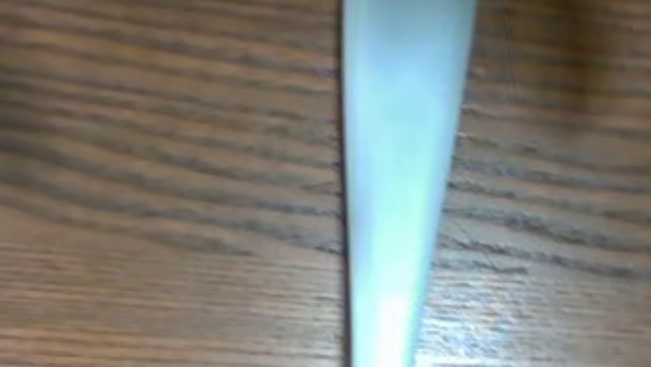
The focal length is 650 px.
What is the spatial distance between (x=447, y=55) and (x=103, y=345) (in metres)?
0.09

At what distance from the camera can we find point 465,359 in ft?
0.47

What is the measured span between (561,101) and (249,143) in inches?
2.36

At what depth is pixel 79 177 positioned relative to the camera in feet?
0.41

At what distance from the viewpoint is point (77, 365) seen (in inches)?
5.56

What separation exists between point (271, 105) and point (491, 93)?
4.1 centimetres

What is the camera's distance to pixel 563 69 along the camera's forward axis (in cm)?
11.9

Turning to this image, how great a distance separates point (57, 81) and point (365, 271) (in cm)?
6.6

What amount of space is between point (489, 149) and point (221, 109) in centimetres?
5.2

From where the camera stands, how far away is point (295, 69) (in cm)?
11.9

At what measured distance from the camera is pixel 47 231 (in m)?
0.13

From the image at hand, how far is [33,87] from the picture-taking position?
0.392 feet

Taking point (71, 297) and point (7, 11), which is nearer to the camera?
point (7, 11)

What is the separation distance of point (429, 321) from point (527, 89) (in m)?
0.05

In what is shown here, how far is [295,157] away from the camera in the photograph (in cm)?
12.5

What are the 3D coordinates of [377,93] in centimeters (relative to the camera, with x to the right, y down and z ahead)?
(0.9, -1.5, 11.2)

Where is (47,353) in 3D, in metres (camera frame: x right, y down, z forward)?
(-0.058, 0.036, 0.140)

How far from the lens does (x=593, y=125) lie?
0.405 ft

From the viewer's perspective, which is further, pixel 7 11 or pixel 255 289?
pixel 255 289

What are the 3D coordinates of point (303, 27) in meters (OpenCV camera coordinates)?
(-0.004, -0.028, 0.116)
